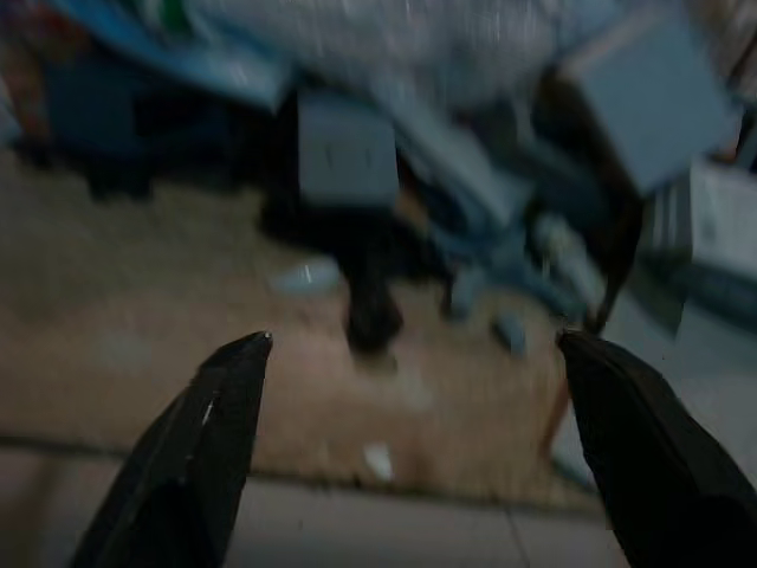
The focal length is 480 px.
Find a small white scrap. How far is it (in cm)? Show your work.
Pixel: (376, 452)
Edges: (374, 444), (382, 480)
Span in the image = √((382 - 374)² + (480 - 444)²) = 37 px
Physical span ≈ 1.3 cm
Depth = focal length · physical span / span in the image = 480 · 1.3 / 37 = 16.9 cm
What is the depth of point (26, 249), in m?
0.218
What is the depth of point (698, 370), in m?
0.216
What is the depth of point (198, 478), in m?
0.070
